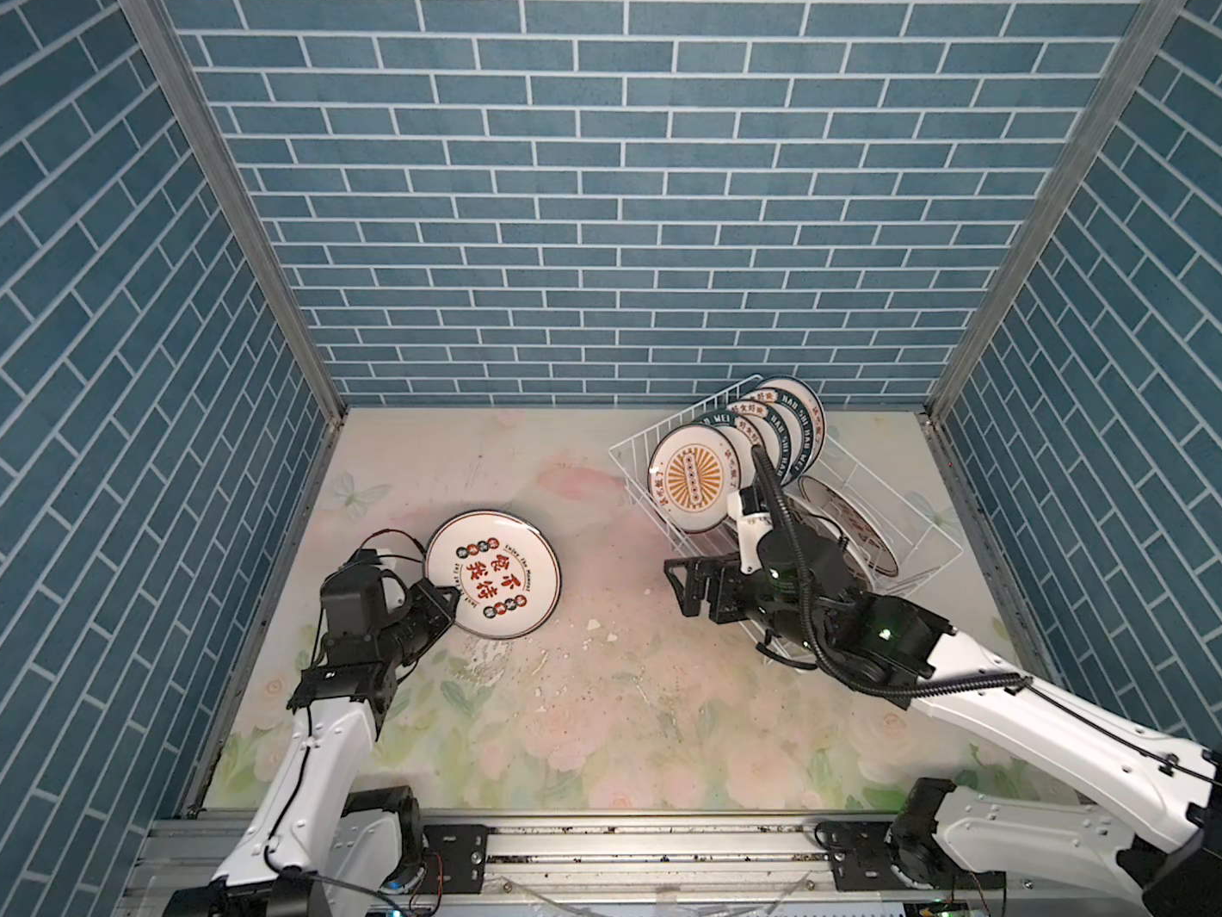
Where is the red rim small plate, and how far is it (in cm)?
(816, 409), 103.0 cm
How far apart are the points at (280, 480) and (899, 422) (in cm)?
114.1
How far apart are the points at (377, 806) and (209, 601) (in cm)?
43.2
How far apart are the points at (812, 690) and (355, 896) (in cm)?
61.1
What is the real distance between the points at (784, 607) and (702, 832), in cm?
38.3
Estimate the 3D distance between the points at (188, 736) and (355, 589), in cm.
43.2
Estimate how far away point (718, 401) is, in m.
1.100
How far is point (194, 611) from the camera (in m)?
0.858
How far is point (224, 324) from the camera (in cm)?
93.1
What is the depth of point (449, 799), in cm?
79.9
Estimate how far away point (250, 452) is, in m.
0.994
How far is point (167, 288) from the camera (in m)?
0.807
